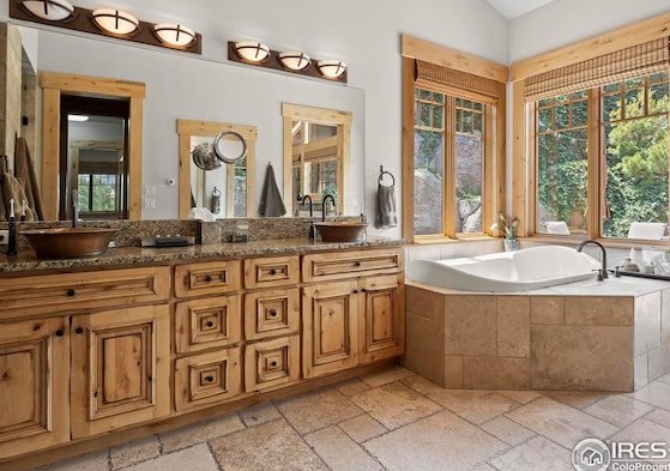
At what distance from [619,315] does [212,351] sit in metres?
2.35

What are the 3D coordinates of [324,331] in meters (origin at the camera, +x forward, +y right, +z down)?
(2.51, -0.07, 0.58)

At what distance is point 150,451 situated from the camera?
1921mm

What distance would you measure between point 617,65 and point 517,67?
37.3 inches

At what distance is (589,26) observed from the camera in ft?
12.2

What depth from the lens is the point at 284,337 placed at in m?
2.36

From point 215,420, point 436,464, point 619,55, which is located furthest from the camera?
point 619,55

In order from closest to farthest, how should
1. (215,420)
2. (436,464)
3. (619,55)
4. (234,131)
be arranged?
(436,464)
(215,420)
(234,131)
(619,55)

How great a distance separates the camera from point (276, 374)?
233 cm

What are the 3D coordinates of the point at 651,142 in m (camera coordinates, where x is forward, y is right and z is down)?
(3.44, 2.60, -0.77)

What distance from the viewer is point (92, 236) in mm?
1887

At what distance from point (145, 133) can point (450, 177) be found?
9.13ft

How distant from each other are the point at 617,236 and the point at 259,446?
3.46 meters

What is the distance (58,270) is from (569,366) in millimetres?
2757

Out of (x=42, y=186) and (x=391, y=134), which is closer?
(x=42, y=186)

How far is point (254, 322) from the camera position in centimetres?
225

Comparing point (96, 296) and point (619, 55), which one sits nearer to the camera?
point (96, 296)

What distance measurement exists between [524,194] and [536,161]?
14.2 inches

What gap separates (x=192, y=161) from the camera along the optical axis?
2655 mm

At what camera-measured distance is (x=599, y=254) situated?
3.74m

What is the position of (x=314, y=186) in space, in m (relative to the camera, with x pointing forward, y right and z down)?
(3.15, -0.15, -0.37)

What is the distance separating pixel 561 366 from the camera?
2499mm

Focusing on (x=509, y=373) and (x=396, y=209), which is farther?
(x=396, y=209)
